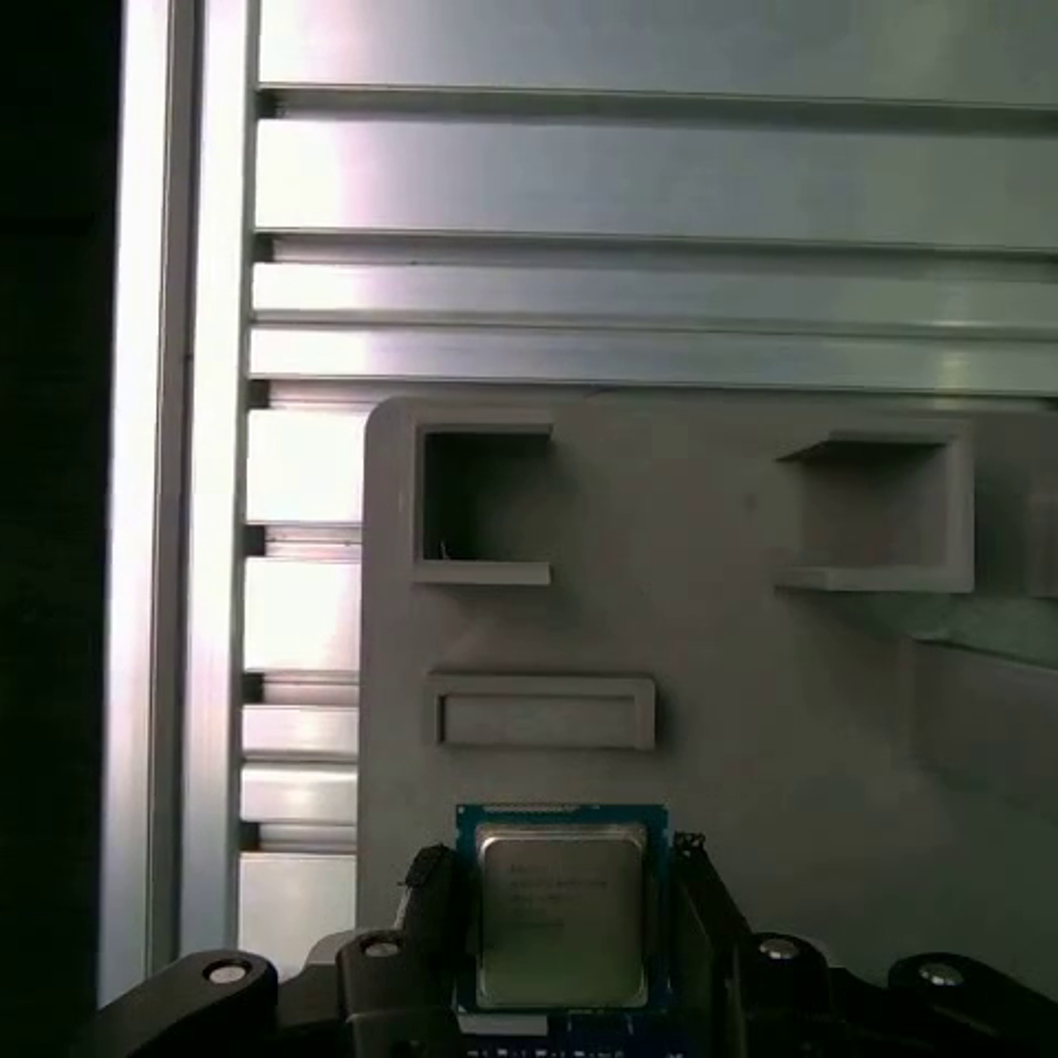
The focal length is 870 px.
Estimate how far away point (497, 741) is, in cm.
22.0
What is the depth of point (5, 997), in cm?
107.1
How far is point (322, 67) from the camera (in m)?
0.237
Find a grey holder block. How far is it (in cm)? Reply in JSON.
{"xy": [880, 494], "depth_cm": 22.4}
